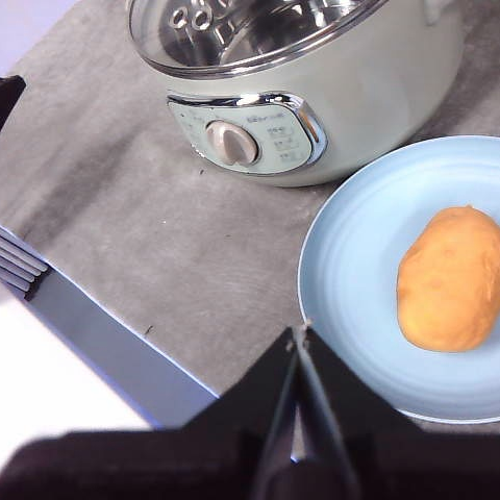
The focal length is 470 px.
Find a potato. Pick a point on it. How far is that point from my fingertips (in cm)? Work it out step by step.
Where the fingertips would meet: at (298, 339), depth ≈ 13.4 cm
Potato: at (455, 271), depth ≈ 25.8 cm
Ahead = object depth − fingertip depth = 25.8 − 13.4 = 12.4 cm
Right of the fingertips ≈ 8.6 cm
Down from the fingertips ≈ -1.3 cm
Straight-line distance = √(ahead² + right² + down²) = √(12.4² + 8.6² + (-1.3)²) = 15.1 cm
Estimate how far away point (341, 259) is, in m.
0.349
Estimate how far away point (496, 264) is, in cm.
26.0
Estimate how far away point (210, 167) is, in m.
0.461
